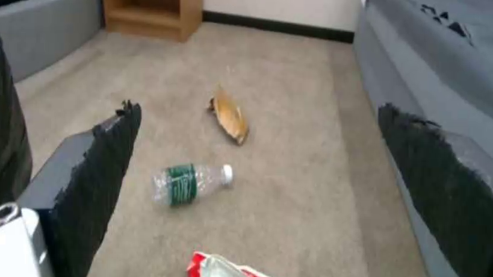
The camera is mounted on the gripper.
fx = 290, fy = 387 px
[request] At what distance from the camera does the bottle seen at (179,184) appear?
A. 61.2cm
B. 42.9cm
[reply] A. 61.2cm
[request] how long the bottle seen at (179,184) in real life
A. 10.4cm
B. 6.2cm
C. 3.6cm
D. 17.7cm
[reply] D. 17.7cm
